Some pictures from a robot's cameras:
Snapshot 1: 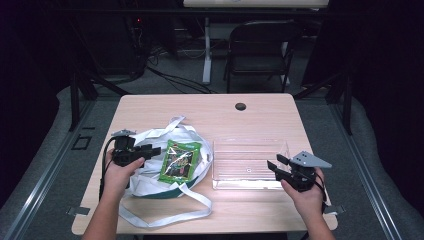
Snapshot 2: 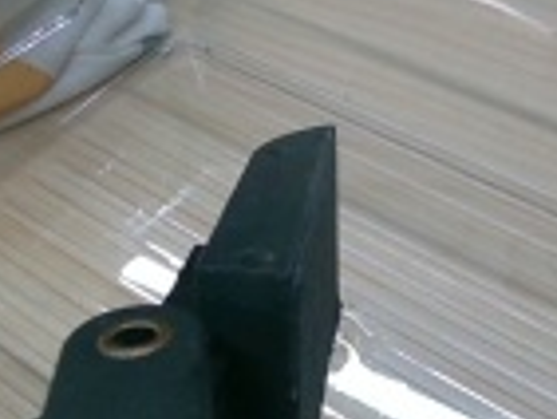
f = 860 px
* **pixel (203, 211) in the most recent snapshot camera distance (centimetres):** 26.8
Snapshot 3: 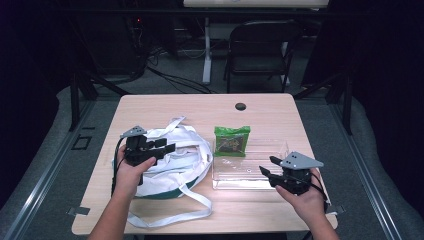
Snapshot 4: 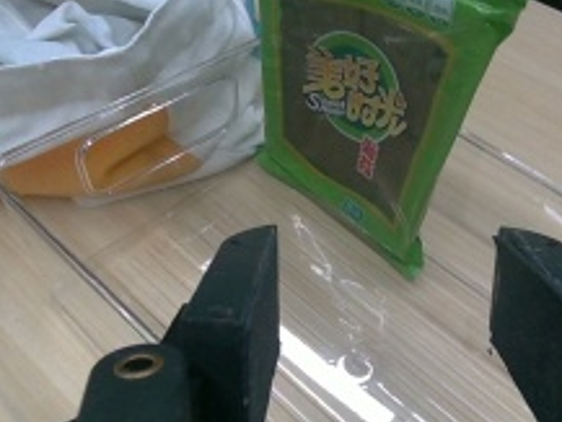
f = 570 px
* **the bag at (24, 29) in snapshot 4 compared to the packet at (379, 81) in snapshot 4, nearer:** packet
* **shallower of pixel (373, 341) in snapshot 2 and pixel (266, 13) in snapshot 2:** pixel (373, 341) in snapshot 2
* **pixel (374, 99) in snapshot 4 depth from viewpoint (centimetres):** 23.4
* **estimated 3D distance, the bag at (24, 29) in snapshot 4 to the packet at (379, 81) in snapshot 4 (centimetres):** 26.5
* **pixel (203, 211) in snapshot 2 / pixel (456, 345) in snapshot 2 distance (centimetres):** 8.9
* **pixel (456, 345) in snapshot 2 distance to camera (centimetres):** 22.4
